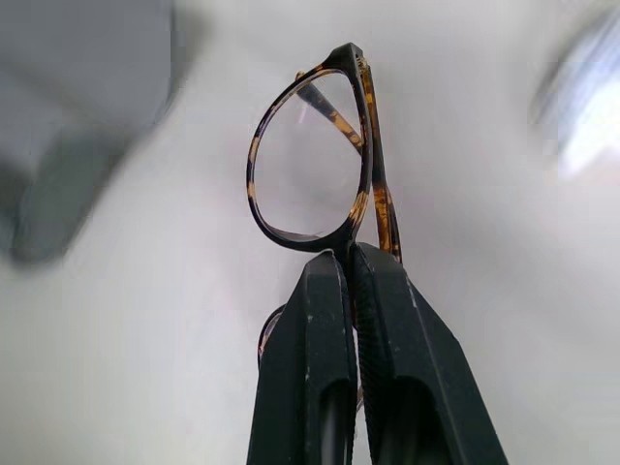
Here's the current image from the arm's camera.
(1) Give me the range from the camera to pixel x=149, y=132.
Solution: 16.8 cm
(2) What is the depth value of pixel x=188, y=81?
Solution: 17.0 cm
(3) Tell me the distance between the camera and pixel x=530, y=89.
Solution: 16.4 cm
(4) Compute the depth of pixel x=261, y=376 in camera coordinates.
Solution: 6.2 cm
(5) what is distance of pixel x=14, y=255 to the camera
Solution: 16.2 cm
